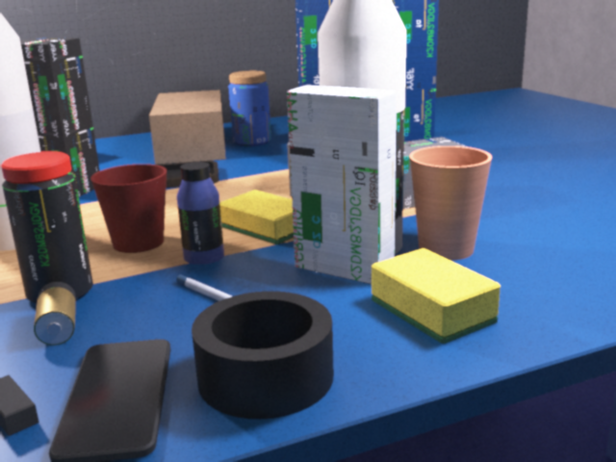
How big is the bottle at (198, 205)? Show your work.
Physical size ~ 10.9 cm
Edges: (194, 162), (205, 263)
Size in pixels = sqrt((205 - 194)**2 + (263 - 162)**2) = 102 px
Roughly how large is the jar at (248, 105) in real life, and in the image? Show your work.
Physical size ~ 12.9 cm
Edges: (247, 71), (251, 146)
Size in pixels = sqrt((251 - 247)**2 + (146 - 71)**2) = 75 px
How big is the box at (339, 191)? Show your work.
Physical size ~ 18.8 cm
Edges: (339, 276), (341, 87)
Size in pixels = sqrt((341 - 339)**2 + (276 - 87)**2) = 189 px
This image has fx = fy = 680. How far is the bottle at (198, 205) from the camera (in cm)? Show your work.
Distance = focal length * physical size / size in pixels = 680 * 10.9 / 102 = 72.7 cm
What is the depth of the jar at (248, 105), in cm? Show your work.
Distance = focal length * physical size / size in pixels = 680 * 12.9 / 75 = 117.0 cm
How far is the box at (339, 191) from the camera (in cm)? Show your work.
Distance = focal length * physical size / size in pixels = 680 * 18.8 / 189 = 67.6 cm
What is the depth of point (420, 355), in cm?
54.5
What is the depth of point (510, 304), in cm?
62.0
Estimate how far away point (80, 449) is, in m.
0.440
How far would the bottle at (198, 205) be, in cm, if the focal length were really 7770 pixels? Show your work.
Distance = focal length * physical size / size in pixels = 7770 * 10.9 / 102 = 830.3 cm
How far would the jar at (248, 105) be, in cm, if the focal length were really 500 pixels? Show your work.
Distance = focal length * physical size / size in pixels = 500 * 12.9 / 75 = 86.0 cm
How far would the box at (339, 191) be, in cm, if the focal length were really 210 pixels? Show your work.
Distance = focal length * physical size / size in pixels = 210 * 18.8 / 189 = 20.9 cm
